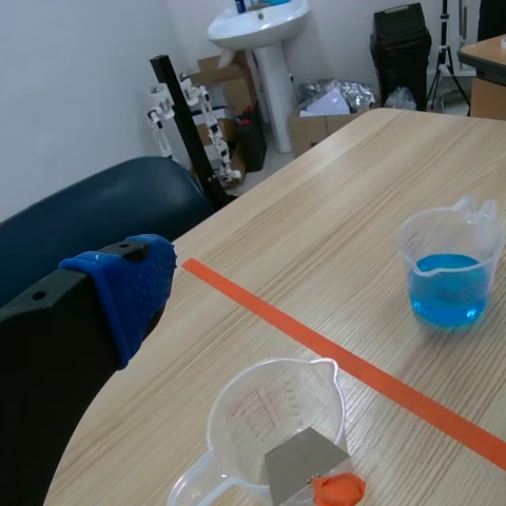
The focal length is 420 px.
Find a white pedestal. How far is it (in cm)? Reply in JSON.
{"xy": [273, 69], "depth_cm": 233.2}
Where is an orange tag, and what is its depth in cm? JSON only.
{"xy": [344, 489], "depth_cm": 15.1}
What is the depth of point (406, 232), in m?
0.397
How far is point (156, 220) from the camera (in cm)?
70.9
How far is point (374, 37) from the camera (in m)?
2.282
